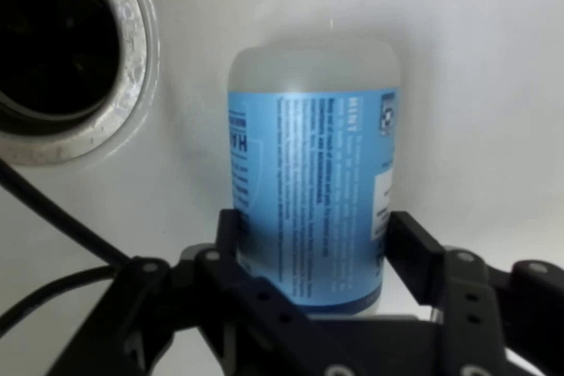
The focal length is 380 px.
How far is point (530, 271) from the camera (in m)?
0.112
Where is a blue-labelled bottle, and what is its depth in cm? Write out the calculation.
Pixel: (310, 193)
Edge pixels: (230, 172), (391, 177)
Size in the image = √((391 - 230)² + (177 - 172)²) = 161 px
Actual size ≈ 6.3 cm
Distance = focal length × actual size / size in the image = 380 × 6.3 / 161 = 14.9 cm
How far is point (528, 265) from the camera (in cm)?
11.6
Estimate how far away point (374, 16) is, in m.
0.180
